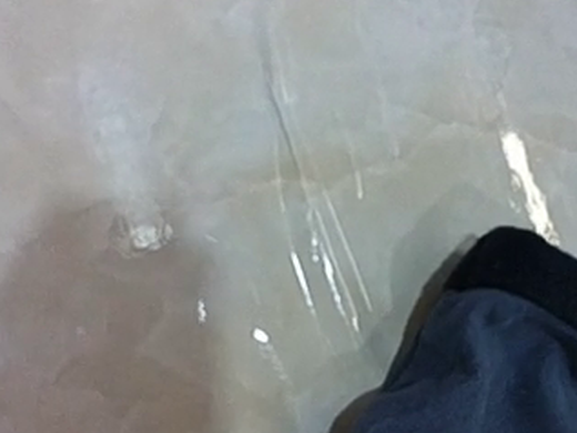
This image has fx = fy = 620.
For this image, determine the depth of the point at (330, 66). 0.120 m
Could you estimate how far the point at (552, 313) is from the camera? 0.113 m
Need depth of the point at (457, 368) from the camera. 0.107 m
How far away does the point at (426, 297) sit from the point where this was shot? 0.117 m
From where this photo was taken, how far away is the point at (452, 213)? 0.121 m
